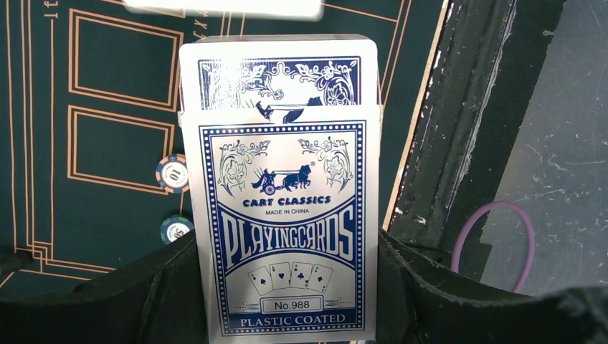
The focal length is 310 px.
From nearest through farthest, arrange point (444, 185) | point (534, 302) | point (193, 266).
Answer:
point (534, 302), point (193, 266), point (444, 185)

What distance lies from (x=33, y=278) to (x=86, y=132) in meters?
0.192

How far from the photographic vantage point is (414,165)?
343 millimetres

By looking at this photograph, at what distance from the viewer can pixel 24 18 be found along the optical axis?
0.292m

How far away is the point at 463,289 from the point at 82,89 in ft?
1.229

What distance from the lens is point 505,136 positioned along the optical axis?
33.5cm

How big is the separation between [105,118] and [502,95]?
419 millimetres

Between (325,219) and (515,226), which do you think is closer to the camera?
(325,219)

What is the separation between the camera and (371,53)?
0.317ft

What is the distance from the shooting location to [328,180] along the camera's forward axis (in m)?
0.103

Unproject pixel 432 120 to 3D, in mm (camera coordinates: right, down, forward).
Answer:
(134, -59, 332)

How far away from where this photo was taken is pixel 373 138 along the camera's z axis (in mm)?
101

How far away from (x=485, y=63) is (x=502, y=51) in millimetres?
20

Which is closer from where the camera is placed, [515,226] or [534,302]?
[534,302]

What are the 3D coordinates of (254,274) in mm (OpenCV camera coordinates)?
(-19, 35, 109)

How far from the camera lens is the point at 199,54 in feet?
0.311

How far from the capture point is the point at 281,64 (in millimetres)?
96

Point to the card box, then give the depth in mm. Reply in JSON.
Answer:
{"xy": [286, 236], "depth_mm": 106}
